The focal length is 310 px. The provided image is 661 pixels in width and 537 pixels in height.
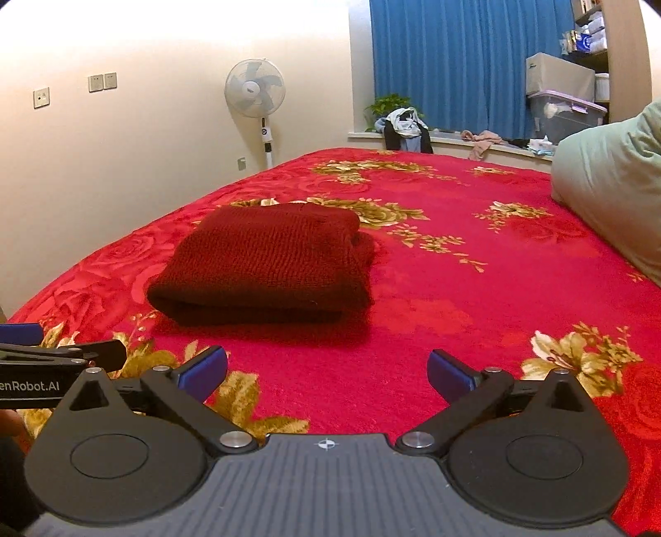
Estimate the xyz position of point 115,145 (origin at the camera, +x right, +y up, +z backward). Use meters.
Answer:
(-1.070, 0.668, -1.190)

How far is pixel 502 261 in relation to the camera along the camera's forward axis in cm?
47.5

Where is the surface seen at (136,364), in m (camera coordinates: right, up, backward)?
(-0.219, -0.099, -0.298)

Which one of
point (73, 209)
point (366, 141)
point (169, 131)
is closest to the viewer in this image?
point (73, 209)

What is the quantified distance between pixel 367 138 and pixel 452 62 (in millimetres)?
1100

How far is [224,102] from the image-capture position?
1.840m

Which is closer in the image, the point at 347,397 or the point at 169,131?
the point at 347,397

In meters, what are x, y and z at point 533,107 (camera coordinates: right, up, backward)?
(1.612, 1.335, -1.758)

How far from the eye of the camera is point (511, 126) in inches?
78.92

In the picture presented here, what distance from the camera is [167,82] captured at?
1.354 m

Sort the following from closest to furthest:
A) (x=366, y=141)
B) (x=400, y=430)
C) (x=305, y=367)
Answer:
1. (x=400, y=430)
2. (x=305, y=367)
3. (x=366, y=141)

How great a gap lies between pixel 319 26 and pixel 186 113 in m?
1.126

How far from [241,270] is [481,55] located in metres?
2.699

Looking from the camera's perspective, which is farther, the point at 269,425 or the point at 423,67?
the point at 423,67

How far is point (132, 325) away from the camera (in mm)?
356

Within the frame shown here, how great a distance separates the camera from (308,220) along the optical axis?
0.395 meters

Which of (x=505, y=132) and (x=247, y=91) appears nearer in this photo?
(x=247, y=91)

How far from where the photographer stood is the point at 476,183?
976 millimetres

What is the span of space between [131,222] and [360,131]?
1652 millimetres

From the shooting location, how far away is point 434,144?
1.898m

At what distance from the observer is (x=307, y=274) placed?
310mm

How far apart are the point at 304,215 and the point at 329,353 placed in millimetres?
195

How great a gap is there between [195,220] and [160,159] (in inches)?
45.05
